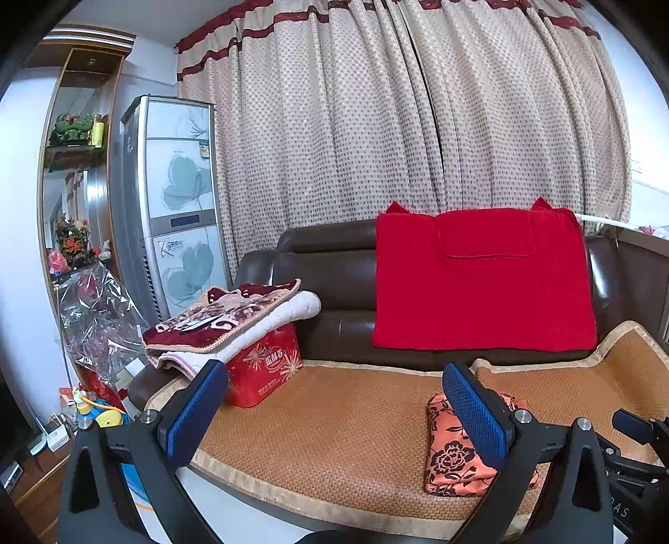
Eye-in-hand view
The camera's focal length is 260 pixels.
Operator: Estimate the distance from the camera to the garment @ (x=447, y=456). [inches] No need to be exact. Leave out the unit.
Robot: 14
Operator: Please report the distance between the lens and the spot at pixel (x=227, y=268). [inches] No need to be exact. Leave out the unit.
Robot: 57
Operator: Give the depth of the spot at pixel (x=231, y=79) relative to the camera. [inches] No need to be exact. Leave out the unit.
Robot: 43
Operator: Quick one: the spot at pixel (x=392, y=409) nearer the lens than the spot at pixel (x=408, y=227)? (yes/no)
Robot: Yes
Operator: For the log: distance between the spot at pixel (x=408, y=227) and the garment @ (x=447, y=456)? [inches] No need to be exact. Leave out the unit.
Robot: 32
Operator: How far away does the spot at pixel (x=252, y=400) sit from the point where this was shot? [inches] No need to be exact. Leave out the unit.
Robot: 26
